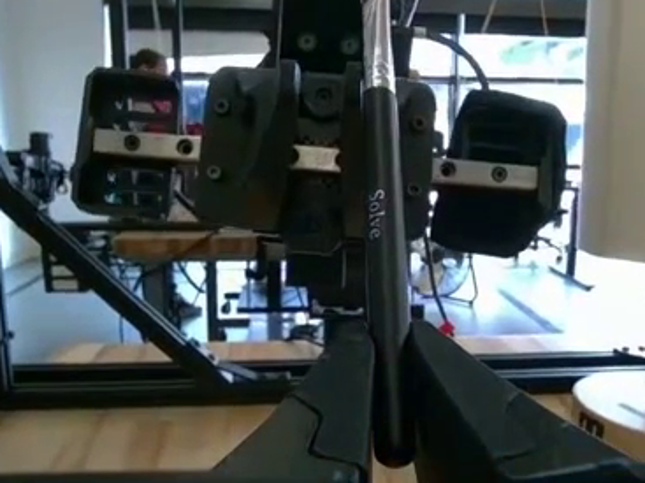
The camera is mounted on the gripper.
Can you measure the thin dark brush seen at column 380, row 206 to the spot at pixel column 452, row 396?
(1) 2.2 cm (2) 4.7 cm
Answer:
2
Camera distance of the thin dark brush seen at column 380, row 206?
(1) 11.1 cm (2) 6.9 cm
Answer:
1
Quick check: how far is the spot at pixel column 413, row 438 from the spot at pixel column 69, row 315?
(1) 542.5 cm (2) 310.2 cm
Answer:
2
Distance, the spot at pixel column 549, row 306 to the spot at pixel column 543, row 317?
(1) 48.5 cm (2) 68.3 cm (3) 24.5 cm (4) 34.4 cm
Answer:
3
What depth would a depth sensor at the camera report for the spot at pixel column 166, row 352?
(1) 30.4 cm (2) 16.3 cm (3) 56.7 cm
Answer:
3
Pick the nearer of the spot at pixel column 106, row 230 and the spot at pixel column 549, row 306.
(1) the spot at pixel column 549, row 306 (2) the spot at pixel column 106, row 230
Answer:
2
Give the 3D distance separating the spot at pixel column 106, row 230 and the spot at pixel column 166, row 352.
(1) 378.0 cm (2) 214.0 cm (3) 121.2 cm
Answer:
3
